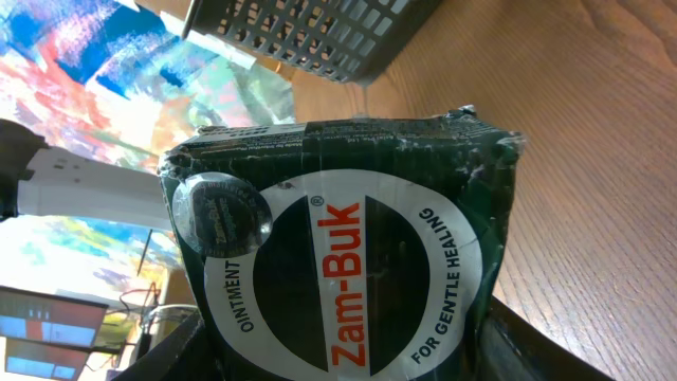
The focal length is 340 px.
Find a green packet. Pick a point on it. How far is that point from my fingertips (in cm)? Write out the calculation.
Where the fingertips would meet: at (334, 315), depth ≈ 9.5 cm
Green packet: at (340, 215), depth ≈ 6.1 cm
Ahead = object depth − fingertip depth = 6.1 − 9.5 = -3.4 cm
Right of the fingertips ≈ 0.1 cm
Down from the fingertips ≈ -3.0 cm
Total distance = √(ahead² + right² + down²) = √((-3.4)² + 0.1² + (-3.0)²) = 4.5 cm
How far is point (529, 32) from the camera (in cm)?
32.9
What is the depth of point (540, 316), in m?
0.248
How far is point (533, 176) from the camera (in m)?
0.284
